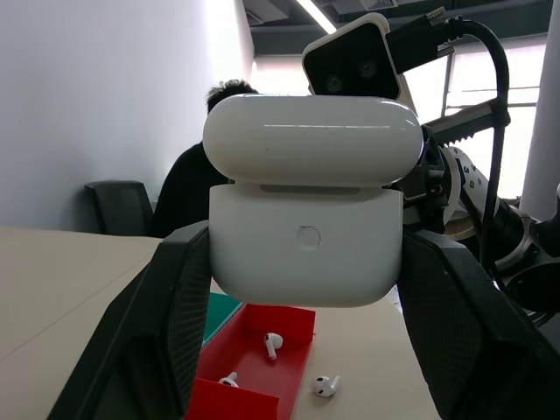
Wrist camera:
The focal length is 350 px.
> Does the red open tray @ <262, 351> lie farther from the camera than the small glossy white rounded-rectangle case @ <306, 240>, or closer to it?
farther
> Would the small glossy white rounded-rectangle case @ <306, 240> be narrow enough for fingers opened to 9 cm? (yes/no)
Yes
> is the red open tray @ <262, 351> down or up from the small glossy white rounded-rectangle case @ <306, 240> in the frame
down
